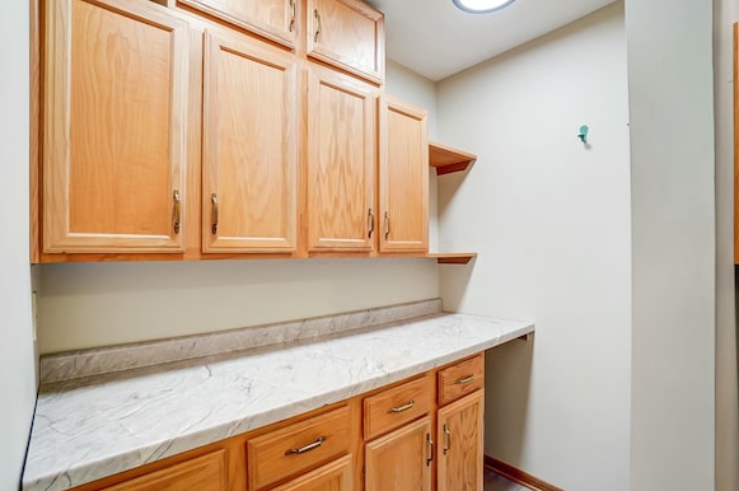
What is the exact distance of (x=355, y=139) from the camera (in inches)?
63.5

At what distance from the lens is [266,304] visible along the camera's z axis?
165cm

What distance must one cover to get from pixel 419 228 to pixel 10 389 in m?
1.60

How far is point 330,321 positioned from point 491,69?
1.85 m

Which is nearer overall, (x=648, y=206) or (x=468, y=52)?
(x=648, y=206)

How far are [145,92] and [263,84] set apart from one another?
1.33 ft

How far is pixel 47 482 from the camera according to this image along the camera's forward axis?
0.67 m

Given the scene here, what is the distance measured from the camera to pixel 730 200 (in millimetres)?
1010

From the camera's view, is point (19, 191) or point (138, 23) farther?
point (138, 23)

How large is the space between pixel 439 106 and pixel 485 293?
1369 mm

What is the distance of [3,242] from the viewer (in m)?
0.60

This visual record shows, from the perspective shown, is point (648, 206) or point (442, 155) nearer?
point (648, 206)

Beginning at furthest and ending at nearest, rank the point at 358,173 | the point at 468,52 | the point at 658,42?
the point at 468,52, the point at 358,173, the point at 658,42

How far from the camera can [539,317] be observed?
6.55 ft

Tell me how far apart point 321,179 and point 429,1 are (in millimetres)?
1080

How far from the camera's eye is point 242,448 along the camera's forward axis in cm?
94

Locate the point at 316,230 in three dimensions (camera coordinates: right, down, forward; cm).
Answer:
(-23, -6, 146)

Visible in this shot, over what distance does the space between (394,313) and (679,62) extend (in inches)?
66.3

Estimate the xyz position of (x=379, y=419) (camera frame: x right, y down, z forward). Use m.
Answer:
(0.04, 0.64, 1.26)

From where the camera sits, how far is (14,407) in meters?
0.64

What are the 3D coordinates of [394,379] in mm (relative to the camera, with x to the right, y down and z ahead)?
(94, 496, 1271)

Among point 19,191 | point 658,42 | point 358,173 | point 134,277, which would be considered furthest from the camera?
point 358,173

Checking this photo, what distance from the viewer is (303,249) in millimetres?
1435
